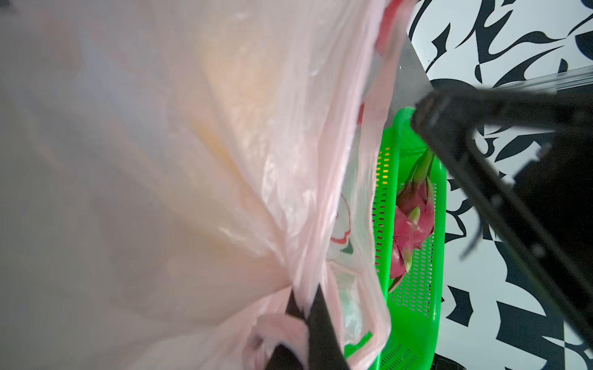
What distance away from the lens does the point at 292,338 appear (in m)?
0.063

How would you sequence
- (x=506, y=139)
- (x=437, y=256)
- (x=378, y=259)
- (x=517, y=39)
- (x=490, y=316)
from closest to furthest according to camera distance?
(x=378, y=259) < (x=437, y=256) < (x=517, y=39) < (x=490, y=316) < (x=506, y=139)

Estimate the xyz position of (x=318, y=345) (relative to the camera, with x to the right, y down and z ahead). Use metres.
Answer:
(0.004, 0.046, 0.060)

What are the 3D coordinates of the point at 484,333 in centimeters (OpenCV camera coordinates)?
(54.5, 44.5, 62.5)

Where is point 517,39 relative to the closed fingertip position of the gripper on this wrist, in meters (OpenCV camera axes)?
(0.570, -0.395, 0.456)

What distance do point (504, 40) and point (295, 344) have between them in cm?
84.2

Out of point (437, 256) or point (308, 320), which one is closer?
point (308, 320)

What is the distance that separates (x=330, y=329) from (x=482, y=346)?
88.0 centimetres

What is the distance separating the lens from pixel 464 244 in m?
0.704

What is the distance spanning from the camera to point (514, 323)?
23.21 inches

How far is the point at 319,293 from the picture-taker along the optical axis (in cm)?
8.2

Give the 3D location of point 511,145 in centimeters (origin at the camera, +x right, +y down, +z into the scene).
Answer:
(68.1, -9.5, 67.9)

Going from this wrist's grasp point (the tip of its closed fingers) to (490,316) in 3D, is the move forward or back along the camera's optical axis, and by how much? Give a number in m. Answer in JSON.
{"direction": "forward", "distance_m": 0.530}

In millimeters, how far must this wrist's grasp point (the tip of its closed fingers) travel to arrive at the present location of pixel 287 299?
41

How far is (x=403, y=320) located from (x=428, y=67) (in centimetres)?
69.9

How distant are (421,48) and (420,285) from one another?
0.613m

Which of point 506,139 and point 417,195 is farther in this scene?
point 506,139

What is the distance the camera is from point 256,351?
0.075 meters

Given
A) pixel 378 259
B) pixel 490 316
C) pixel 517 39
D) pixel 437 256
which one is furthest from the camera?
pixel 490 316

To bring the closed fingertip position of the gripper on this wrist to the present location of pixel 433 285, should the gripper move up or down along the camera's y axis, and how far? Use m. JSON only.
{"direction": "down", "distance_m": 0.145}

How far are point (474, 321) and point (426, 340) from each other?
1.434ft

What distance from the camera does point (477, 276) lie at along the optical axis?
2.180ft

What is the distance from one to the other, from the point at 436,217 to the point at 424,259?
0.271ft

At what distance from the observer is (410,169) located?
42.4cm

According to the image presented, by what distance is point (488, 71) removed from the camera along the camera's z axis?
0.665 m

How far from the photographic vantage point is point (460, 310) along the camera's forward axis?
67.5 centimetres

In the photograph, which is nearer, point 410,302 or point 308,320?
point 308,320
